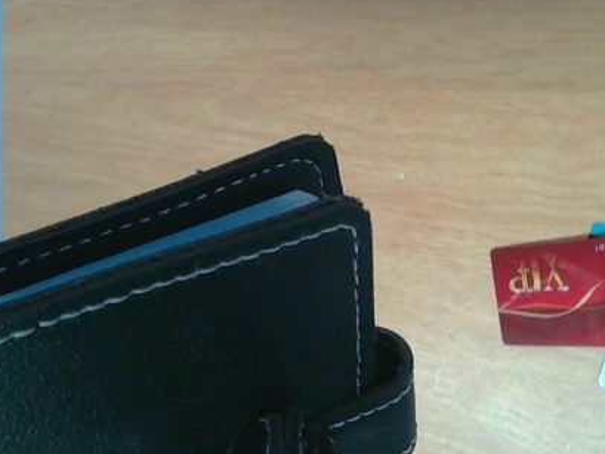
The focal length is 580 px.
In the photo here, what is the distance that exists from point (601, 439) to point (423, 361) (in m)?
0.099

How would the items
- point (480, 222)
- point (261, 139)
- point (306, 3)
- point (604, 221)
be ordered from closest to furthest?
point (604, 221) → point (480, 222) → point (306, 3) → point (261, 139)

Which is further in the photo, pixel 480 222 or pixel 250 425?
pixel 480 222

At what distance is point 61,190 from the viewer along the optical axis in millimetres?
540

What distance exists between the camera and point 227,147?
1.373ft

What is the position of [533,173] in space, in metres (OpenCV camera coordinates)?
(0.118, -0.027, 0.303)

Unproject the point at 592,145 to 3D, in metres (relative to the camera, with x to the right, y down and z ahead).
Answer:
(0.140, -0.039, 0.286)

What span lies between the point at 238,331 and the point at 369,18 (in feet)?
0.998

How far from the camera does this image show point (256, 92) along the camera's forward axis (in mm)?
399

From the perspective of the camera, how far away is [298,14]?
0.374 metres

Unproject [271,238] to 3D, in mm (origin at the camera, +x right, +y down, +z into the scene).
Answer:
(-4, 2, 76)

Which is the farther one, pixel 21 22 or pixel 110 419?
pixel 21 22

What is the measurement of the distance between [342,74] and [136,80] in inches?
7.53

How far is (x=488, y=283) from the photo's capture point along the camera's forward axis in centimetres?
32.1

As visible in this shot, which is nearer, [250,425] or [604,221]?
[250,425]

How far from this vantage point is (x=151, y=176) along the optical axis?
1.532 ft

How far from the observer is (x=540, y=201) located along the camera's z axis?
0.990 ft

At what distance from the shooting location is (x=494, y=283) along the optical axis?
0.318 metres

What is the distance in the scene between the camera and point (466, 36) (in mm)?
315

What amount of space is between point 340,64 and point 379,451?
299 millimetres

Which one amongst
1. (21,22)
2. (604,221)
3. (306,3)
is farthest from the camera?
(21,22)

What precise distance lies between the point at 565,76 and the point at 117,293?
27.9cm

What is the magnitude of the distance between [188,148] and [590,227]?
0.280 meters
